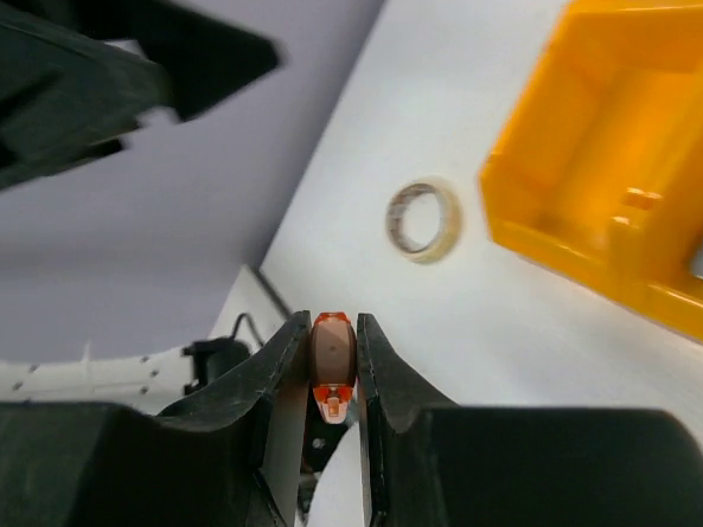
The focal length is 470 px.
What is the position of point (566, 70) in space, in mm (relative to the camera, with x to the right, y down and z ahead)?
(158, -143, 340)

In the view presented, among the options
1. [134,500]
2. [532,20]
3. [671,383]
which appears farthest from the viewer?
[532,20]

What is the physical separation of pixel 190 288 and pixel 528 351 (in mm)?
584

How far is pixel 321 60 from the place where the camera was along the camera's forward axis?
0.72 metres

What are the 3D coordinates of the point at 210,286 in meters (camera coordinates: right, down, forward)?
(-0.242, 0.039, 0.796)

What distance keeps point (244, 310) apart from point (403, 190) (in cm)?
36.9

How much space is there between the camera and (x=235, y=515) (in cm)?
6.2

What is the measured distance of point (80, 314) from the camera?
71.6 cm

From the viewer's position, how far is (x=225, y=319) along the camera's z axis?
2.647 ft

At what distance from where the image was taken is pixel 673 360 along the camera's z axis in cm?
29.2

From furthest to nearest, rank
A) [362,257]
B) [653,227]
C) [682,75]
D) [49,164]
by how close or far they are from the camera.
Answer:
[362,257] > [682,75] > [653,227] > [49,164]

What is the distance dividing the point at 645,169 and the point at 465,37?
13.19 inches

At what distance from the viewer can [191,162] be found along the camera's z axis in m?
0.70

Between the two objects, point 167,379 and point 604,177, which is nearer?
point 604,177

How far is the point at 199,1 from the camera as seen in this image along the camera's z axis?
2.008 ft

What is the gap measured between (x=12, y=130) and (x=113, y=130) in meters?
0.04

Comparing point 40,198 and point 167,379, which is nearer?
point 167,379

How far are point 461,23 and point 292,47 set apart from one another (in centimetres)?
27.0

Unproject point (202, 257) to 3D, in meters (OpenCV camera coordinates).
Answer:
(-0.247, -0.010, 0.768)

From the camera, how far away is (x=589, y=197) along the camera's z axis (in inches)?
14.20

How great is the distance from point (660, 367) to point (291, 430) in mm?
294

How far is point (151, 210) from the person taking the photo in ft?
2.29

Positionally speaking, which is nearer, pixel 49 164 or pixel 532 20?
pixel 49 164
